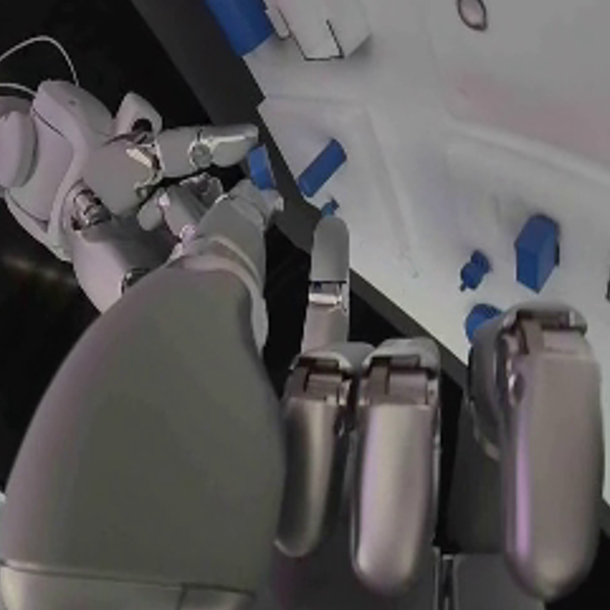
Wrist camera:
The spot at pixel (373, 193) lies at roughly 9.5 in from the camera.
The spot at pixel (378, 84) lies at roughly 6.9 in from the camera.
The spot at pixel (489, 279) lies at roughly 8.0 in from the camera.
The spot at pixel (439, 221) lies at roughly 8.4 in from the camera.
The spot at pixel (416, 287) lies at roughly 12.1 in from the camera.
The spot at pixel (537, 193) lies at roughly 4.8 in from the camera.
